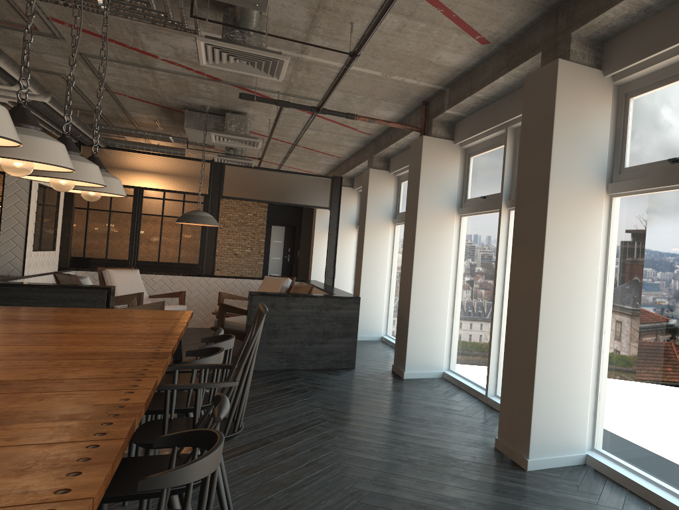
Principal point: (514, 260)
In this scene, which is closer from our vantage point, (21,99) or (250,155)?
(21,99)

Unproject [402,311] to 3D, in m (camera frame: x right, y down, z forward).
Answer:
(-1.28, 0.58, 6.28)

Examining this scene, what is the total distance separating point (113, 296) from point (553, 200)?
4.63 metres

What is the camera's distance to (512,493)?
10.4ft

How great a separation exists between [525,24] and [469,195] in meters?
2.42

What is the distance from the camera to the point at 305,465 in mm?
3355

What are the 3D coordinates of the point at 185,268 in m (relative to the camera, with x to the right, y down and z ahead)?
(-6.02, 0.15, 10.08)

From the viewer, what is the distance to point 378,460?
11.6ft

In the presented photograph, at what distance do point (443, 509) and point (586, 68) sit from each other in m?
2.84

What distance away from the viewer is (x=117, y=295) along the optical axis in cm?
727

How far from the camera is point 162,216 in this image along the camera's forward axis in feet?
32.5

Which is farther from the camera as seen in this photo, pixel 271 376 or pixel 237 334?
pixel 237 334

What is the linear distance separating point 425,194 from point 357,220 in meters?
5.64

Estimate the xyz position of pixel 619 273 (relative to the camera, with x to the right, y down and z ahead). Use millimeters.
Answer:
(712, 90, 3731)

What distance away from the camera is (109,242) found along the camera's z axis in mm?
9559

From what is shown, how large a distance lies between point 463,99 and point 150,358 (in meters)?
3.74

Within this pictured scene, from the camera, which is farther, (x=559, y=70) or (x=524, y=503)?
(x=559, y=70)

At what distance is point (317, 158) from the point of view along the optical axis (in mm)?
10522

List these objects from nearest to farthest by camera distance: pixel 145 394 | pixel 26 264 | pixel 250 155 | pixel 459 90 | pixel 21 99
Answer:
1. pixel 145 394
2. pixel 21 99
3. pixel 459 90
4. pixel 26 264
5. pixel 250 155

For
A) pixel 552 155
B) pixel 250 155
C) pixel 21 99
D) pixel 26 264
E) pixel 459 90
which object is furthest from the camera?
pixel 250 155

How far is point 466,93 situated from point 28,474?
4.65m

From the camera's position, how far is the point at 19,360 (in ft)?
7.08

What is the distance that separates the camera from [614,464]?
358 cm
